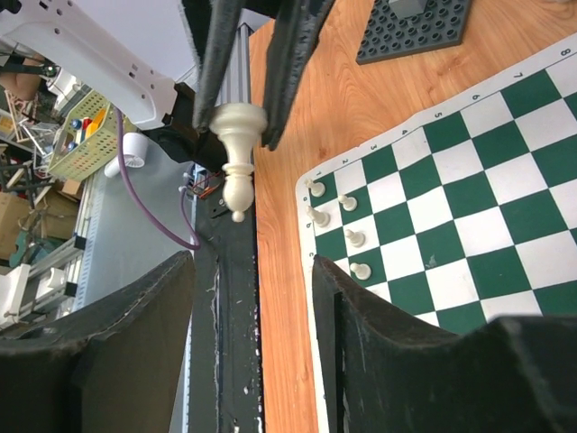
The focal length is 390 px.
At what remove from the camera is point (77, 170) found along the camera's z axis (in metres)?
0.986

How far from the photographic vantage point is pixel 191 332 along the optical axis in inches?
20.47

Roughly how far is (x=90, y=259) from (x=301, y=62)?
0.823 meters

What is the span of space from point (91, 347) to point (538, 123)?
1.264 ft

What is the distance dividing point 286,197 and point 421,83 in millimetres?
206

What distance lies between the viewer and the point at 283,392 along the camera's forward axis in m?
0.403

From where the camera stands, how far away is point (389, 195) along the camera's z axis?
407 millimetres

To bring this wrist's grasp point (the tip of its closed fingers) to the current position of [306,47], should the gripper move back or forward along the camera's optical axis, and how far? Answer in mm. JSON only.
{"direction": "back", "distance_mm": 23}

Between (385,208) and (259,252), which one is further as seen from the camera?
(259,252)

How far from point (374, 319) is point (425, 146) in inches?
13.88

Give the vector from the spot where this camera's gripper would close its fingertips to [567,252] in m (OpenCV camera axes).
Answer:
(0.219, 0.009, 0.145)

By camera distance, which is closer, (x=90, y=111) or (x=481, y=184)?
(x=481, y=184)

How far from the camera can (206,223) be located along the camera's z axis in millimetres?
590

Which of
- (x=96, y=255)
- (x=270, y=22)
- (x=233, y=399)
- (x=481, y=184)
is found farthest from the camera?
(x=96, y=255)

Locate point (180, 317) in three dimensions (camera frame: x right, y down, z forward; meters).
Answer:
(-0.033, 0.031, 0.117)

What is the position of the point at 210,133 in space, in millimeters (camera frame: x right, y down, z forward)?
(-113, -119, 552)

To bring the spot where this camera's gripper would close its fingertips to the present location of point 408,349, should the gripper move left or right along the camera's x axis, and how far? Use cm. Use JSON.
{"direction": "right", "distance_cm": 2.8}

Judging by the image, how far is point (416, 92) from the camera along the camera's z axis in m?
0.433

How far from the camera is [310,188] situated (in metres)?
0.467

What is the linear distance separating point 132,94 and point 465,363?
477 millimetres

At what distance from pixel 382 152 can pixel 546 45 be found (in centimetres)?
17.2

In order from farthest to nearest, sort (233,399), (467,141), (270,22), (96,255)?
(96,255) → (270,22) → (233,399) → (467,141)

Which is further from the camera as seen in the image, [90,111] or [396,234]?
[90,111]

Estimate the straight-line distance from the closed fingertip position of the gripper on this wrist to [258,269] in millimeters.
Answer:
349

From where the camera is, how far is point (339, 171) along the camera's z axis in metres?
0.461

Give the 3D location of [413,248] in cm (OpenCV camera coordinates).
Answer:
(11.6, 3.0, 36.9)

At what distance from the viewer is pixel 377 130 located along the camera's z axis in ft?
1.471
